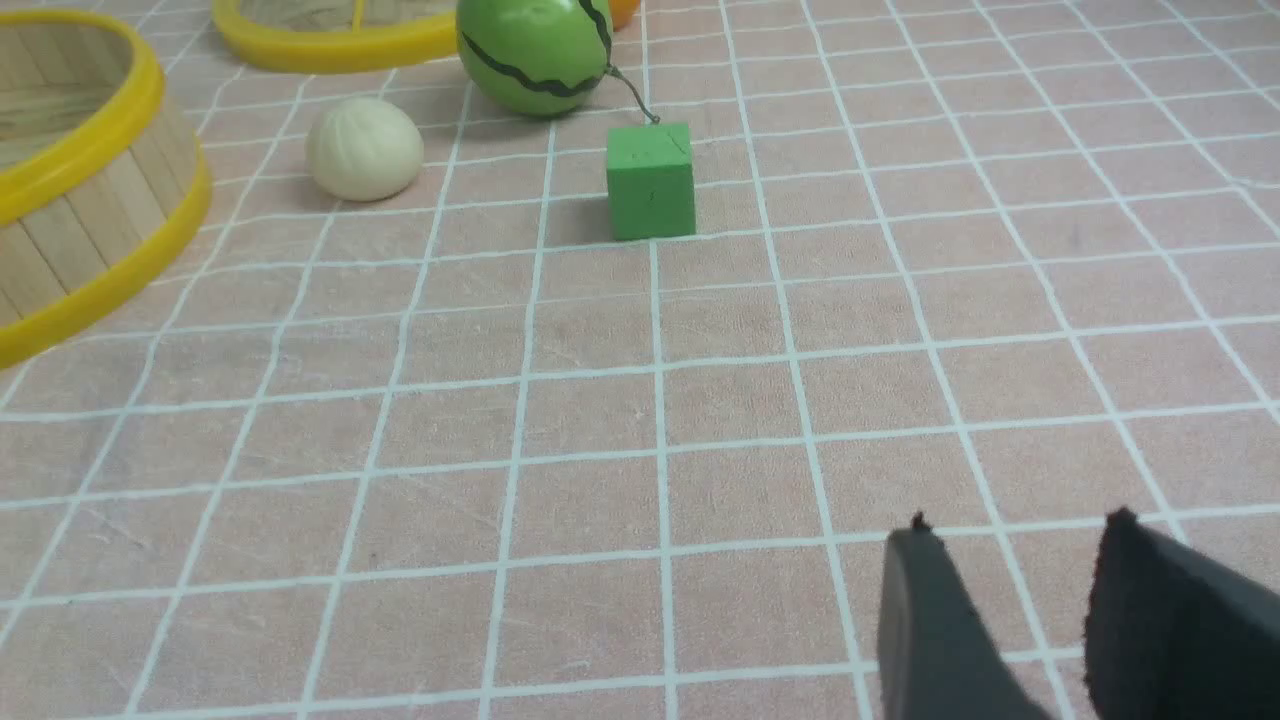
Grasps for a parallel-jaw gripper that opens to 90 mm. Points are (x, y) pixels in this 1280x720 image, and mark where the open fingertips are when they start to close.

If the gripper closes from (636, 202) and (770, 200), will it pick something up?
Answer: No

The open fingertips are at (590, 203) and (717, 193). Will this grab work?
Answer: Yes

